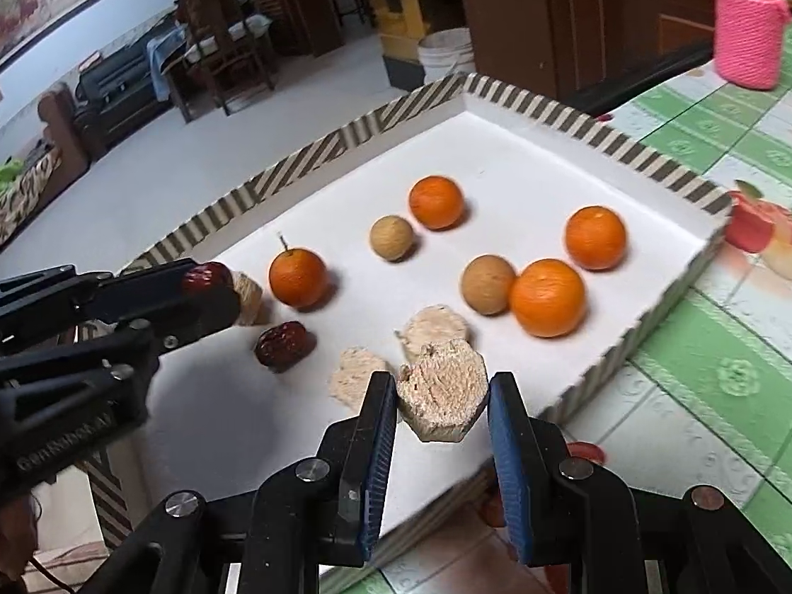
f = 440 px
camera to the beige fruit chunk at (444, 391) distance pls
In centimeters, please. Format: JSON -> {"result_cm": 12.3}
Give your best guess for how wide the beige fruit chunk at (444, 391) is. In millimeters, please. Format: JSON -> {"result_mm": 28}
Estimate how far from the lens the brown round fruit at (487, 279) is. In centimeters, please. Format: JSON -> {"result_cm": 19.3}
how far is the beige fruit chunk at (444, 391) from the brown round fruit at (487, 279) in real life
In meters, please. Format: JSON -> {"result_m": 0.080}
